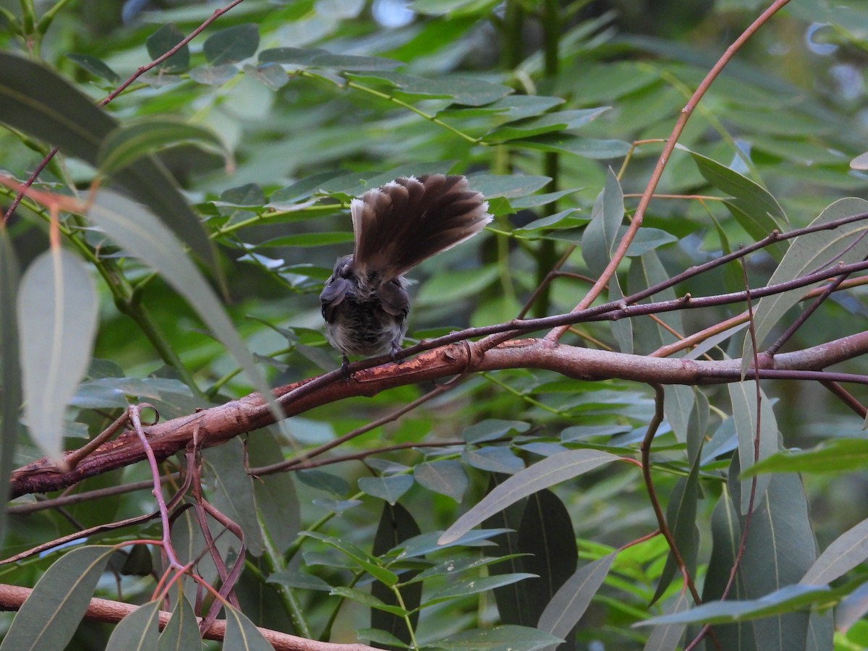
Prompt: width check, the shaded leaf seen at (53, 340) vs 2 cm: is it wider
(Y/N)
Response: Y.

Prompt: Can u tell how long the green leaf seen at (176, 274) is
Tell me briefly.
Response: 13.8 cm.

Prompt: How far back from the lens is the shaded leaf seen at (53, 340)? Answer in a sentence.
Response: The camera is 57.0 cm from the shaded leaf seen at (53, 340).

